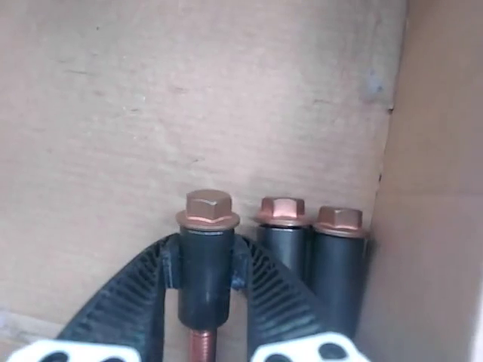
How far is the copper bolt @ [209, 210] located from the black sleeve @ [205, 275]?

2.2 cm

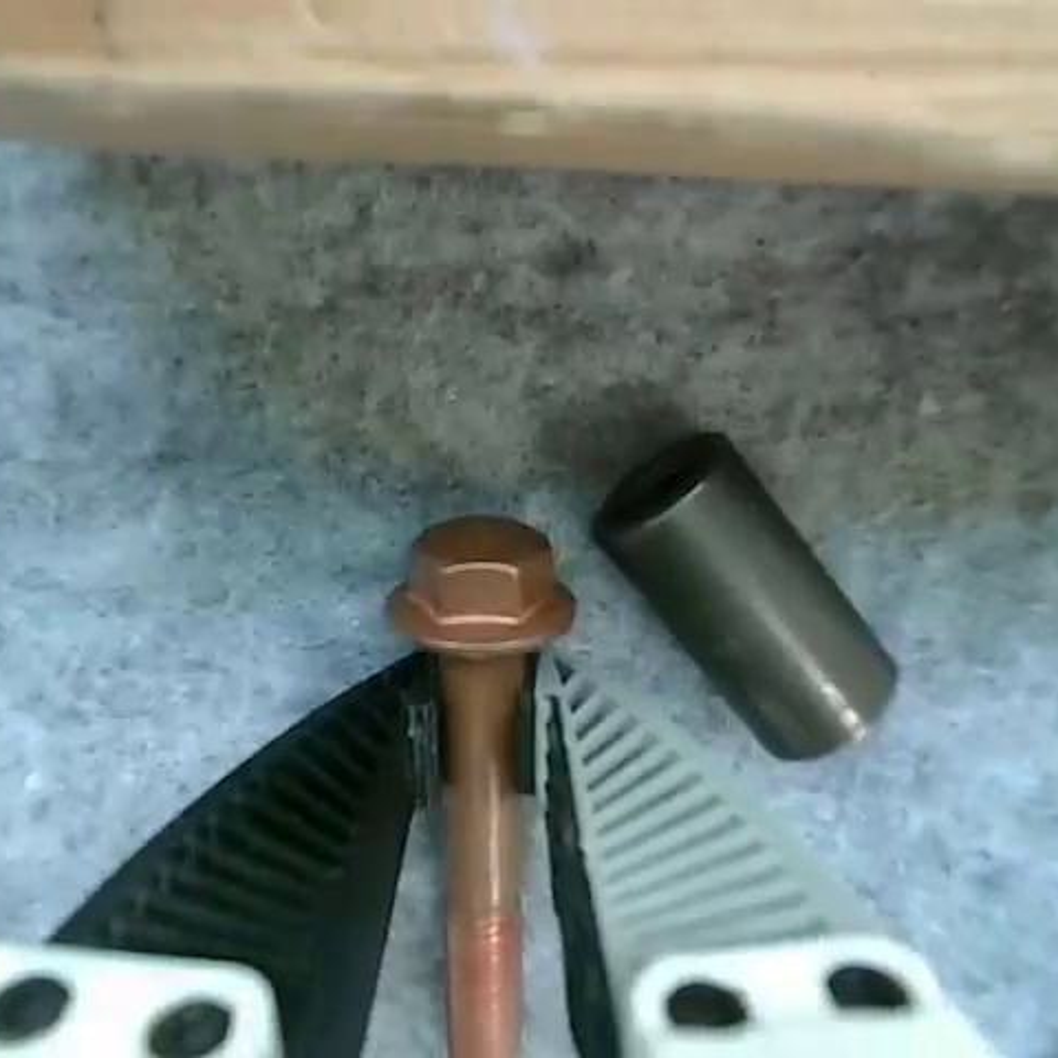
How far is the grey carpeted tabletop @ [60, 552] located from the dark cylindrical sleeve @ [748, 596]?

7.3 cm

